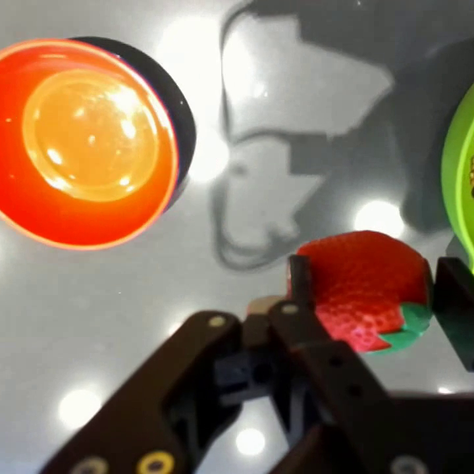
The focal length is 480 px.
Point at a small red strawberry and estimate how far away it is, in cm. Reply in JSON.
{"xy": [370, 272], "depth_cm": 15.5}
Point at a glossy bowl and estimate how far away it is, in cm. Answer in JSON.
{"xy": [71, 222], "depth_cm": 35.9}
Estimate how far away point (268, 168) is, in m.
0.375
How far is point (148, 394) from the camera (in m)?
0.092
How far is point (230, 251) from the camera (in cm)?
39.9
